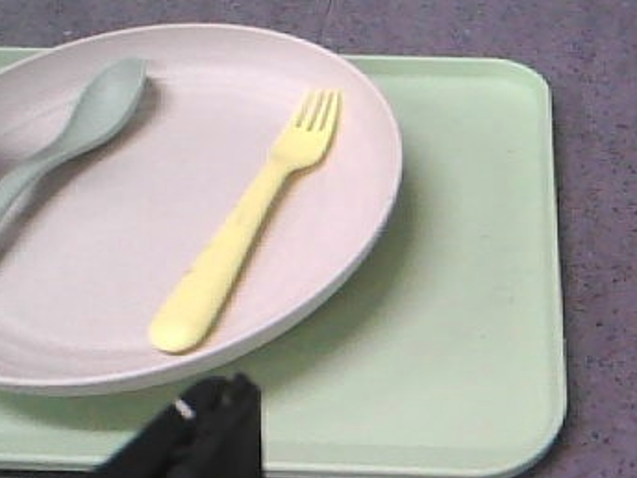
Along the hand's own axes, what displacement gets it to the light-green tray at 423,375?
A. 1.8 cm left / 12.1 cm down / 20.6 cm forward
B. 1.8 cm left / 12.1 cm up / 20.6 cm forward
A
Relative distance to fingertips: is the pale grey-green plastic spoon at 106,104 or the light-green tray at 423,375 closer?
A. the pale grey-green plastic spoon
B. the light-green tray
B
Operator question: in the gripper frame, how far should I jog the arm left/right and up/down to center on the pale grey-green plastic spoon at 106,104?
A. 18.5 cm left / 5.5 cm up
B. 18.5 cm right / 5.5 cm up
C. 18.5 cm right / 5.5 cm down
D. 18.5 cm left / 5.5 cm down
D
